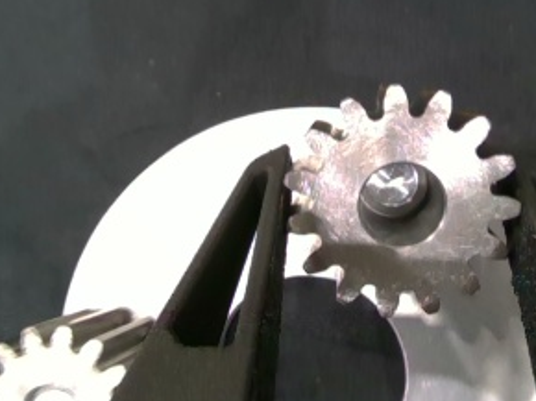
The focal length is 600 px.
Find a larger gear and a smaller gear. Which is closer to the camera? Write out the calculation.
Larger gear: pixel (403, 254), depth ≈ 10.3 cm
Smaller gear: pixel (54, 381), depth ≈ 13.8 cm
Compare the depths: 10.3 < 13.8
Closer: larger gear
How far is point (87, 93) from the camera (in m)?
0.177
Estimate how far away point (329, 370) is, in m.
0.165
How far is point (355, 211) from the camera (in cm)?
10.3
